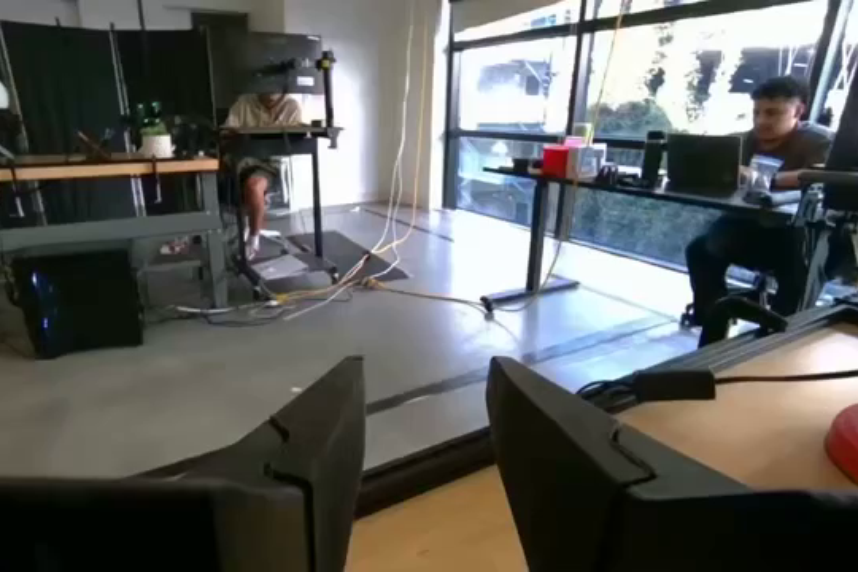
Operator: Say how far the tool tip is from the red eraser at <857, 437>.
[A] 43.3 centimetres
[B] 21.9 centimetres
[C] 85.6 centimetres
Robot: A
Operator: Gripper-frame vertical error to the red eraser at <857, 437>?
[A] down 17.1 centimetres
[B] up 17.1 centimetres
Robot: A
